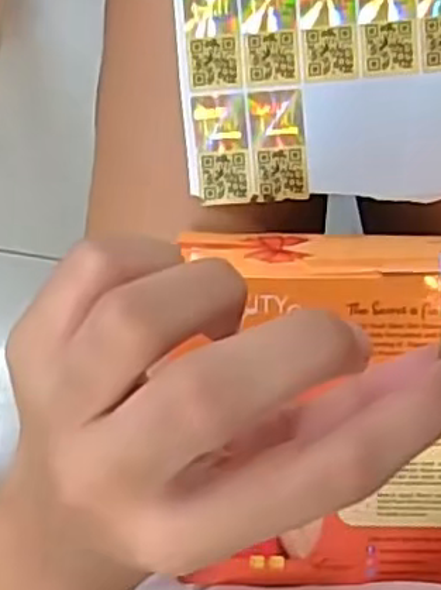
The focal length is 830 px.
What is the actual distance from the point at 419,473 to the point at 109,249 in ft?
0.505

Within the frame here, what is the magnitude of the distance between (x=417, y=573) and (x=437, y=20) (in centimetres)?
19.5

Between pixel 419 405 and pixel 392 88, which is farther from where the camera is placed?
pixel 392 88

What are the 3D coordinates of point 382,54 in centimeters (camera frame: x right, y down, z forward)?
(5.7, -8.5, 28.5)

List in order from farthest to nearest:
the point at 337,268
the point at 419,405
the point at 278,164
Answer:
1. the point at 278,164
2. the point at 337,268
3. the point at 419,405

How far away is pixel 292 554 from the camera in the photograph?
0.980 ft

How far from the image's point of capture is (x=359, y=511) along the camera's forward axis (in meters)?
0.289

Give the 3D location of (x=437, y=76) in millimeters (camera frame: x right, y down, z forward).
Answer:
(76, -76, 282)

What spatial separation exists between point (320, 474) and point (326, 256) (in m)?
0.126

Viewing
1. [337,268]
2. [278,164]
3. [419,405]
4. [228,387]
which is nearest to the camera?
[228,387]

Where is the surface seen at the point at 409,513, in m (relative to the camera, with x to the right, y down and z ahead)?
(0.066, 0.075, 0.287)

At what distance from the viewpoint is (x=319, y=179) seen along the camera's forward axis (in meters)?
0.297

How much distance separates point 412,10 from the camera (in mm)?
281

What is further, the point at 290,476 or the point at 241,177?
the point at 241,177

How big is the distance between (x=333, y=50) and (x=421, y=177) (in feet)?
0.181

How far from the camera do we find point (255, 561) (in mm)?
302

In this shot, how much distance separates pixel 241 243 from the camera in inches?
11.39

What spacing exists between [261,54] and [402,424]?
0.554 feet

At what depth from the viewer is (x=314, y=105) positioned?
0.292 meters

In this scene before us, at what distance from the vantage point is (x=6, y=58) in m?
0.734

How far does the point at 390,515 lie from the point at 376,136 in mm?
133

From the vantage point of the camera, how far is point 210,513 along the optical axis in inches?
6.67
